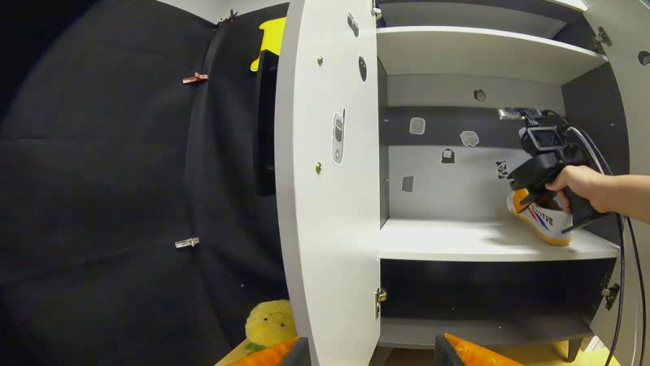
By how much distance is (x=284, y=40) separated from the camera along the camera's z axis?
0.167 meters

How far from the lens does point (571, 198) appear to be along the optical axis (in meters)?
0.256

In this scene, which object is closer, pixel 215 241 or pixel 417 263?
pixel 417 263

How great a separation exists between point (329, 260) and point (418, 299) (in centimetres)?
41.7

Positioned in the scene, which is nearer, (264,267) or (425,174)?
(425,174)

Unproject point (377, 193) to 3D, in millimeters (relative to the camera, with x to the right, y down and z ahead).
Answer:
(77, 18, 380)

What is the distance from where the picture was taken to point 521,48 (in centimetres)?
35.2

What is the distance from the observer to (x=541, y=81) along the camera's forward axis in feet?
1.534

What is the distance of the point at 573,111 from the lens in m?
0.402

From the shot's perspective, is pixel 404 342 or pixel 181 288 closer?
pixel 404 342

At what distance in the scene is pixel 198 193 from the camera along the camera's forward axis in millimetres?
886

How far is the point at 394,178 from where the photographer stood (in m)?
0.656

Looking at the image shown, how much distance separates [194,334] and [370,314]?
33.30 inches

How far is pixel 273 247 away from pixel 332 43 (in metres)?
0.771

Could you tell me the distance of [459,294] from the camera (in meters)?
0.491

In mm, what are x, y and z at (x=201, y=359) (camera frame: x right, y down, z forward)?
(-554, 763, 731)

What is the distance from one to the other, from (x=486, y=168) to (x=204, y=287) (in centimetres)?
107.0

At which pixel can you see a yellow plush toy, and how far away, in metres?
(271, 324), 0.506 metres
